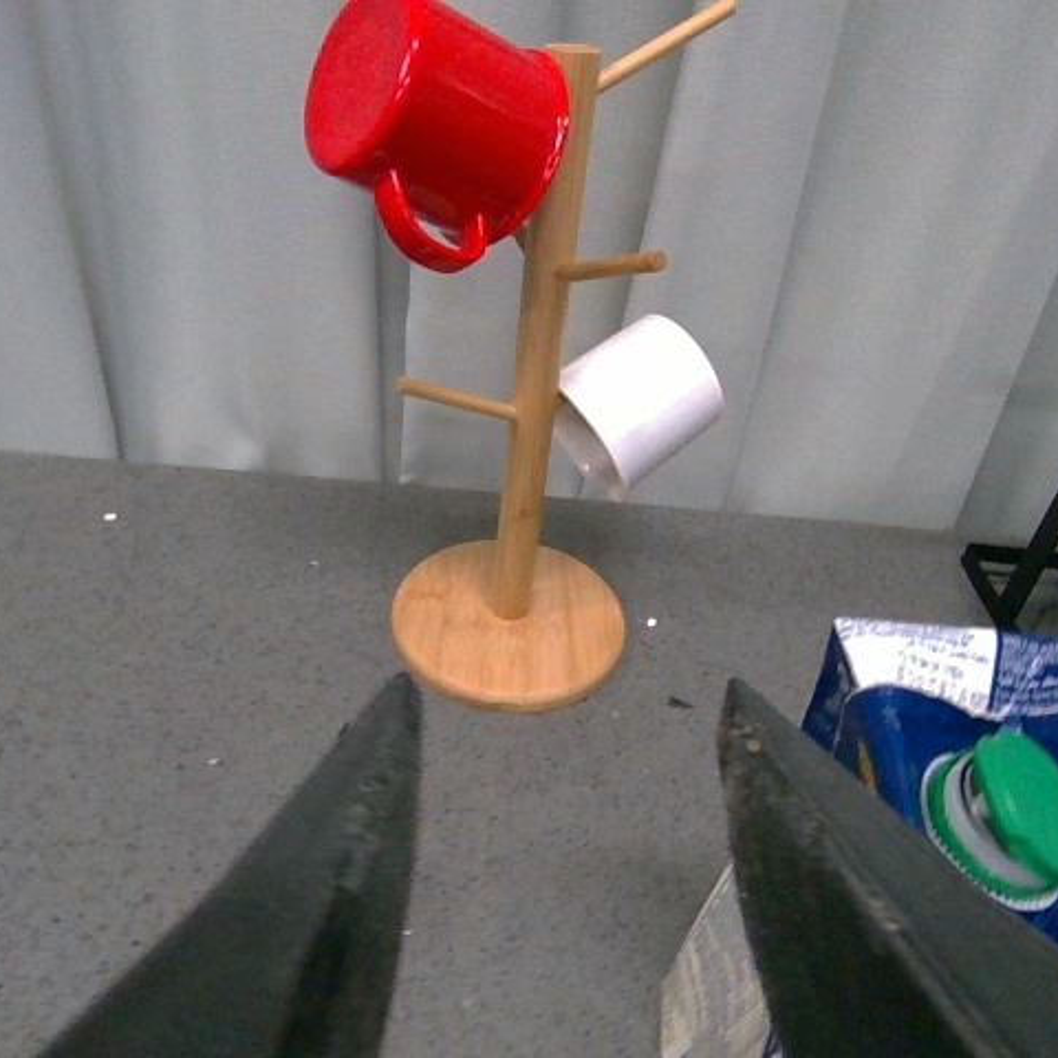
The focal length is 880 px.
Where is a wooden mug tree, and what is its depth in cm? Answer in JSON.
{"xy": [525, 441], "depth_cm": 41.2}
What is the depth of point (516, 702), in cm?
43.8
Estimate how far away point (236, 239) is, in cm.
51.1
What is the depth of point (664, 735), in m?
0.437
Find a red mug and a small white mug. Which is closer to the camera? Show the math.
Red mug: at (439, 111), depth ~ 28.3 cm
Small white mug: at (644, 402), depth ~ 40.1 cm
Compare the depths: 28.3 < 40.1
Closer to the camera: red mug
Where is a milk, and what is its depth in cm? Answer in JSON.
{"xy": [1010, 774], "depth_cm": 17.0}
